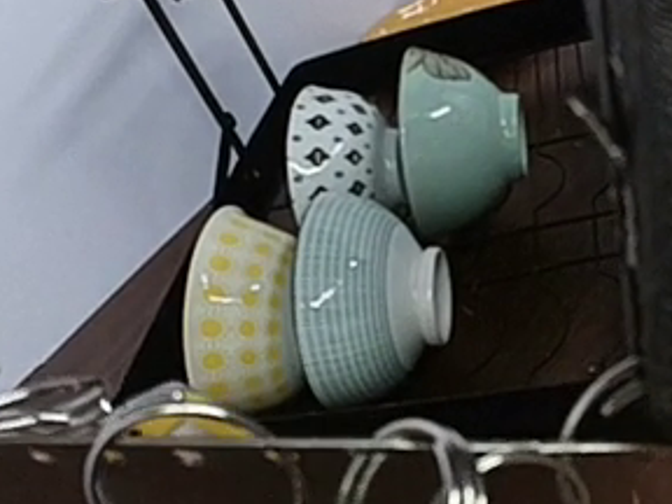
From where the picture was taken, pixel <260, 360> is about 382 mm away.
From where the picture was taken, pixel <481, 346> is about 415 mm away.
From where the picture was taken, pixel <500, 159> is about 445 mm away.
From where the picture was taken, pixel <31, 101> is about 596 mm away.
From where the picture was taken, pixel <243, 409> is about 395 mm away.
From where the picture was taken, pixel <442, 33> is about 636 mm away.
